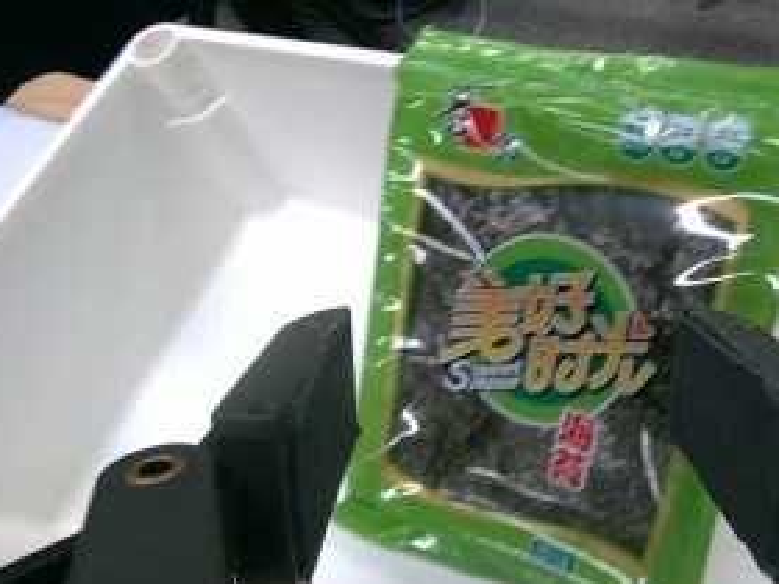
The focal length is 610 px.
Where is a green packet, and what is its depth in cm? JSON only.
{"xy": [602, 187], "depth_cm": 15.1}
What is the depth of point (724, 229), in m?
0.141
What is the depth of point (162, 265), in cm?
23.5
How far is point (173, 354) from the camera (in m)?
0.244
